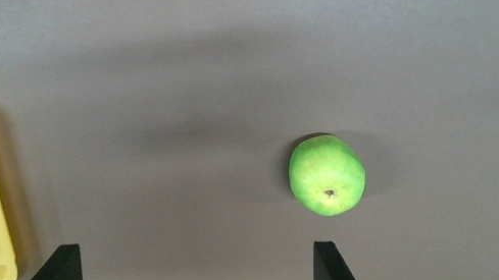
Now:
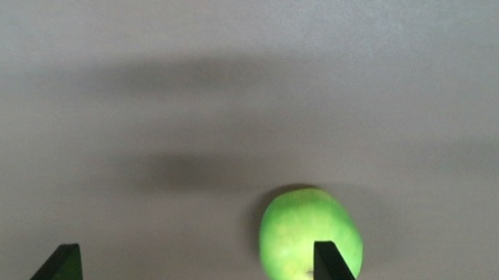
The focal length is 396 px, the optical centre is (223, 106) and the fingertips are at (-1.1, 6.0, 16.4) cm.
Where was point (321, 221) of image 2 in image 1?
[334, 155]
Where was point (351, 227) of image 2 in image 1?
[357, 160]
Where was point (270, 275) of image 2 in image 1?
[299, 196]
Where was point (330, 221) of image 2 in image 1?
[340, 155]
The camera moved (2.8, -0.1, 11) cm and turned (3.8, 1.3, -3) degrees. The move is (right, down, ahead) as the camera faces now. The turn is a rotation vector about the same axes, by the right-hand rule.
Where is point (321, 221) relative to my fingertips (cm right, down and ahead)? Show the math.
Match in image 1: (334, 155)
Lens distortion: small
Without the rotation = (334, 155) rotated by (-3.8, -1.3, 3) degrees = (322, 187)
Shift in y = 187 - 221 = -34 px
Pixels from centre = 187 - 106 = 81 px
Depth = (focal length · move down - pixels from centre · move ahead) / shift = (396 · (-0.1) - 81 · 11) / (-34) = (-39.6 - 891) / (-34) = -930.6 / (-34) = 27.4 cm
Right of the camera = (x - centre x) · depth / focal length = (321 - 223) · 27.4 / 396 = 6.8 cm
Down from the camera = (y - centre y) · depth / focal length = (221 - 106) · 27.4 / 396 = 8.0 cm
From the fingertips = (right, down, depth) - fingertips = (6.8, 8.0, 27.4) - (-1.1, 6.0, 16.4) = (7.9, 2.0, 11.0) cm
Between the fingers? no
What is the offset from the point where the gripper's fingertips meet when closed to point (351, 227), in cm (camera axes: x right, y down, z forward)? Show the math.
Match in image 1: (357, 160)
Lens distortion: small
Without the rotation = (357, 160) rotated by (-3.8, -1.3, 3) degrees = (345, 193)
Shift in y = 193 - 227 = -34 px
Pixels from centre = 193 - 106 = 87 px
Depth = (focal length · move down - pixels from centre · move ahead) / shift = (396 · (-0.1) - 87 · 11) / (-34) = (-39.6 - 957) / (-34) = -996.6 / (-34) = 29.3 cm
Right of the camera = (x - centre x) · depth / focal length = (351 - 223) · 29.3 / 396 = 9.5 cm
Down from the camera = (y - centre y) · depth / focal length = (227 - 106) · 29.3 / 396 = 9.0 cm
From the fingertips = (right, down, depth) - fingertips = (9.5, 9.0, 29.3) - (-1.1, 6.0, 16.4) = (10.6, 3.0, 12.9) cm
Between the fingers? no
